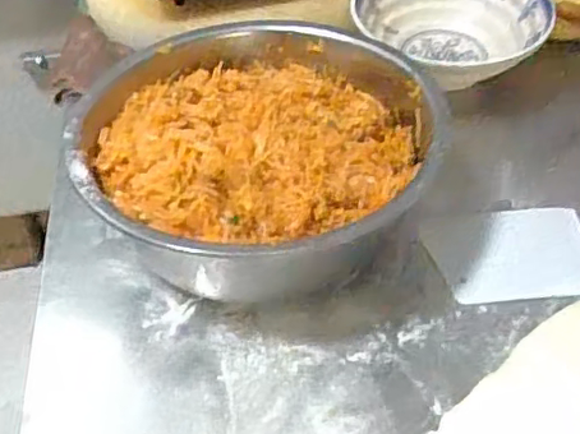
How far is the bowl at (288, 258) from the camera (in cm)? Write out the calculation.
Edge pixels: (62, 152), (444, 152)
Physical size ≈ 31.7 cm
Apparent size = 444 - 62 = 382 px
Focal length ≈ 740 px
Distance = focal length × physical size / apparent size = 740 × 31.7 / 382 = 61.4 cm
